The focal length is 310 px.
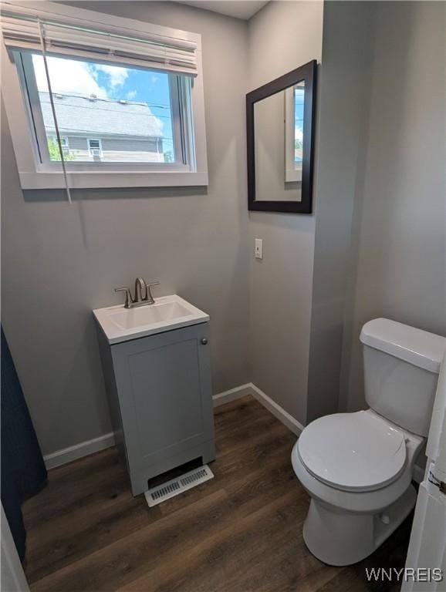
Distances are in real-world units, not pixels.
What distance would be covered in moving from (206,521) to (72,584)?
572mm

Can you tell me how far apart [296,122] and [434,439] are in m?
1.52

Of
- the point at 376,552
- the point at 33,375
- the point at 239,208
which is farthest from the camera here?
the point at 239,208

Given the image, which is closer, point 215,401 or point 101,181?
point 101,181

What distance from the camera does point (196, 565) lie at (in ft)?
4.24

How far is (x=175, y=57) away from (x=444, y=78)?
123 centimetres

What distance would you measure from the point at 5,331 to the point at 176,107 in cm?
150

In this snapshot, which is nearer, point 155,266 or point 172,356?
point 172,356

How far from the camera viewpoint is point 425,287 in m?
1.42

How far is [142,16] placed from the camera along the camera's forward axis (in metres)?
1.52

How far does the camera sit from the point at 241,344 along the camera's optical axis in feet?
7.48

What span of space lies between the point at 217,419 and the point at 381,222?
1.57 m

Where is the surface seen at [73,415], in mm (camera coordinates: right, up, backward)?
(-849, -678, -1787)

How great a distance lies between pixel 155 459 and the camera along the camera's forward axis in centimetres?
159

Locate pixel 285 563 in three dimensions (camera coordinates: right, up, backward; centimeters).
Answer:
(26, -109, -128)

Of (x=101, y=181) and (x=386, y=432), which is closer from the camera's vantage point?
(x=386, y=432)

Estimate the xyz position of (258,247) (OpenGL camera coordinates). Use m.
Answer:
(0.23, 0.31, -2.03)

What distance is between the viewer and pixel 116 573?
128cm

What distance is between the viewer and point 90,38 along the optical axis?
4.67 ft

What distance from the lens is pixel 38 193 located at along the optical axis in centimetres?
148

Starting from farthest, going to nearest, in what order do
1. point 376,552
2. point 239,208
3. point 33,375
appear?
point 239,208 > point 33,375 > point 376,552

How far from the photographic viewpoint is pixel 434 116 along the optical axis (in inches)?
50.5

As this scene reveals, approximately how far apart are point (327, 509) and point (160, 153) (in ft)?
6.29
